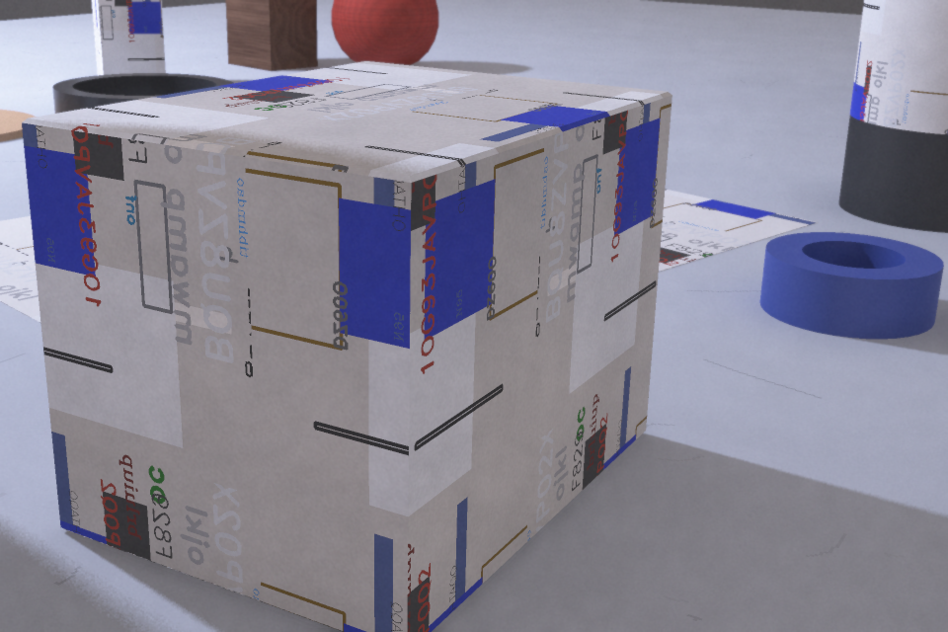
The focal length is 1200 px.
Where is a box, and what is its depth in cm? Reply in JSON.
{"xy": [346, 324], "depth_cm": 19.2}
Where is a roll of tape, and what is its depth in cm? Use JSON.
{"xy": [851, 290], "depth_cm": 36.2}
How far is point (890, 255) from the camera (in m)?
0.39
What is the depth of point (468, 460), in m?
0.21
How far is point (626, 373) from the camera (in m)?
0.28
